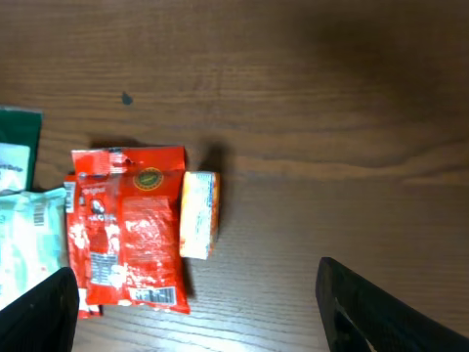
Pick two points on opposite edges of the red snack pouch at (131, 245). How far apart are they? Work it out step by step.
Real size ≈ 15.3 cm
Edges: (128, 149), (133, 304)
Size in the image = sqrt((133 - 128)^2 + (304 - 149)^2) = 155 px
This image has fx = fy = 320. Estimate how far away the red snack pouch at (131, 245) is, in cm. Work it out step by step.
Depth = focal length * real size / size in the image = 320 * 15.3 / 155 = 31.6 cm
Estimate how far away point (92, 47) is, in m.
0.347
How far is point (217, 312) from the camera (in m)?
0.317
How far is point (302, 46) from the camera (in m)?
0.303
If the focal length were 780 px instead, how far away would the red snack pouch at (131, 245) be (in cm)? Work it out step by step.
Depth = focal length * real size / size in the image = 780 * 15.3 / 155 = 77.0 cm
